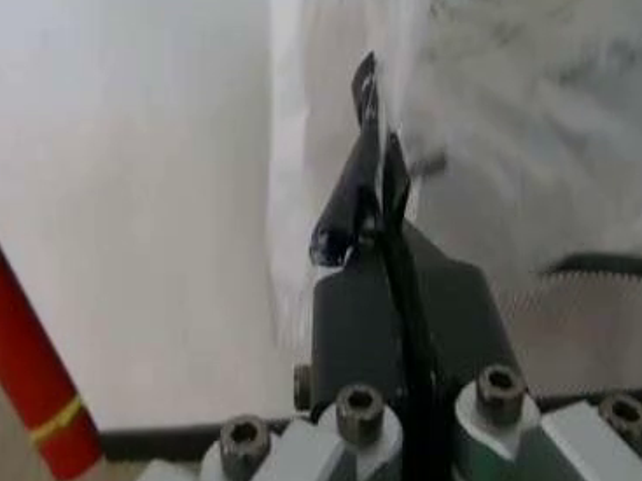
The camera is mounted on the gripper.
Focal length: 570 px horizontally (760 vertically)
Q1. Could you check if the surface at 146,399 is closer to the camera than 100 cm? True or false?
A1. true

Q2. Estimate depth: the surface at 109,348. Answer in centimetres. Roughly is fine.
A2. roughly 84 cm

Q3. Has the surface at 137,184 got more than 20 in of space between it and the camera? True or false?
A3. true

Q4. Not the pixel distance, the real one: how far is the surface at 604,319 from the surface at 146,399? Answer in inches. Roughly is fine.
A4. roughly 25 in

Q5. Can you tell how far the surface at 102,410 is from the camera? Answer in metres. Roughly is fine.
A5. roughly 0.91 m

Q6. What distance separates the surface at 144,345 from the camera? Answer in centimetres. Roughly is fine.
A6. roughly 80 cm

